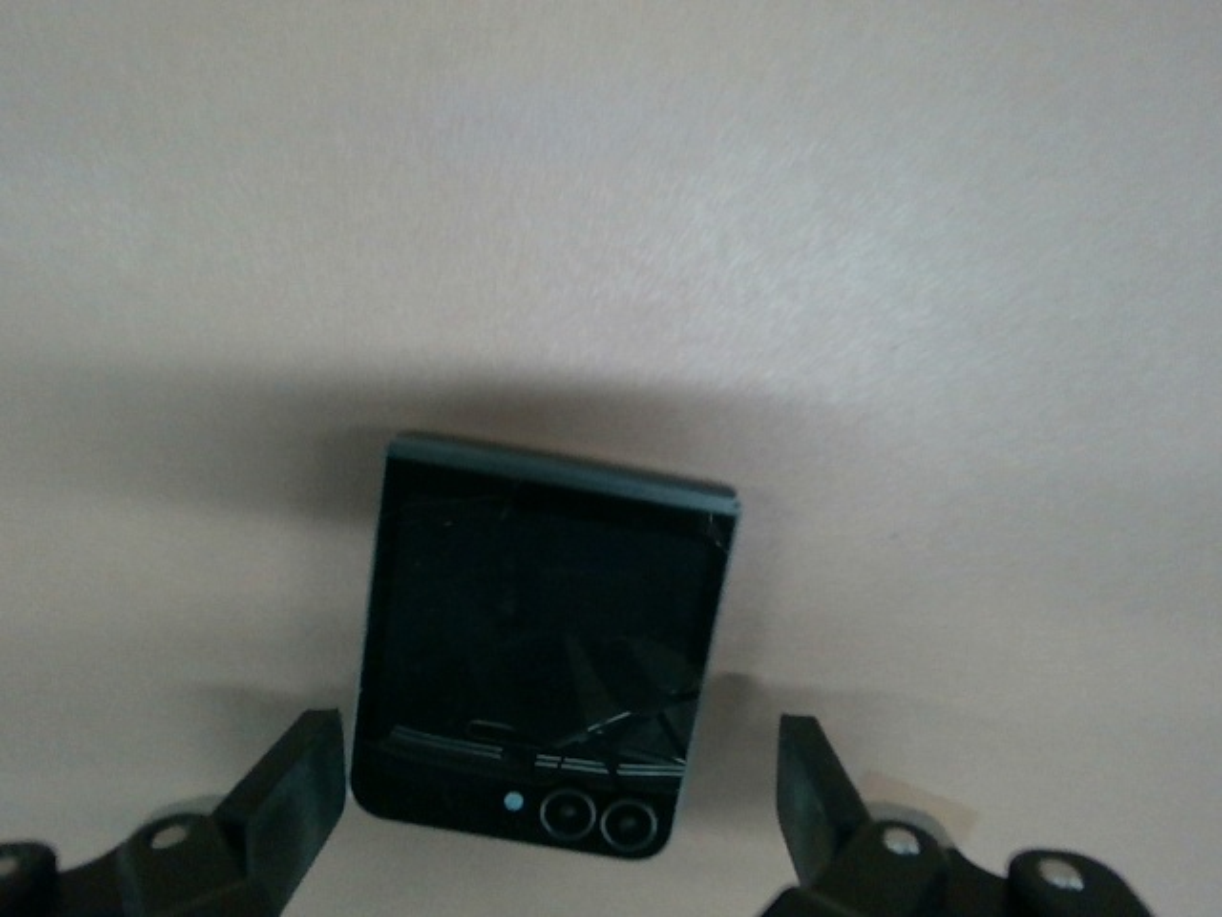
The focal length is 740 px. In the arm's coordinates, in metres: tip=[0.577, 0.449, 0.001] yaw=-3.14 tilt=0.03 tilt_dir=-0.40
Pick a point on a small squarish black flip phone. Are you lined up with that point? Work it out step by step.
Small squarish black flip phone: at (543, 650)
Going straight down, the gripper lands at: (567, 730)
Gap right in the picture ≈ -0.004 m
Gap up in the picture ≈ 0.023 m
Picture right, in the arm's axes = (cos(yaw), sin(yaw)) = (cos(-3.14), sin(-3.14)) = (-1.000, -0.002)
Picture up, in the arm's axes = (-sin(yaw), cos(yaw)) = (0.002, -1.000)
Move = gap right × picture right + gap up × picture up = -0.004 × (-1.000, -0.002) + 0.023 × (0.002, -1.000) = (0.004, -0.023) m
Goal = tip + move = (0.577, 0.449) + (0.004, -0.023) = (0.581, 0.426) m
Length of the move = √(0.004² + (-0.023)²) = 0.023 m
Lined up (within 0.02 m)? 0.023 ≥ 0.02, so no
